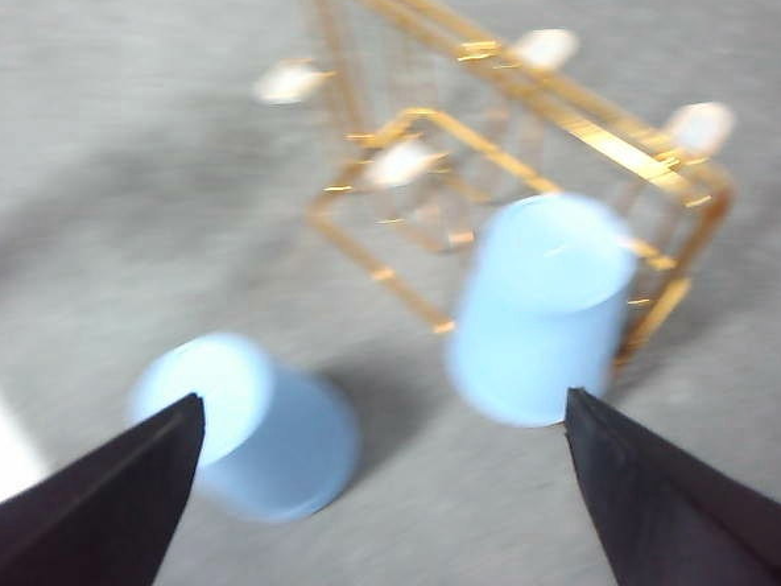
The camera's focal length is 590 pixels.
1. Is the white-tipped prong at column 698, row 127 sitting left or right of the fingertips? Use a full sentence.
In the photo, the white-tipped prong at column 698, row 127 is found to the right of the gripper.
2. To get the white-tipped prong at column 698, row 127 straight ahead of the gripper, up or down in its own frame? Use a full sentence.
In the tool frame, the vertical direction toward the white-tipped prong at column 698, row 127 is up.
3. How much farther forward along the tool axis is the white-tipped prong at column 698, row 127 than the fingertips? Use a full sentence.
Moving straight along its axis, the tool tip reaches the level of the white-tipped prong at column 698, row 127 after 151 millimetres.
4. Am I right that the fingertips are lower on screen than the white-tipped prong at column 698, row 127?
Yes.
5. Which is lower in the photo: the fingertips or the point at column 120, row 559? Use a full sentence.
The point at column 120, row 559 is lower in the photo.
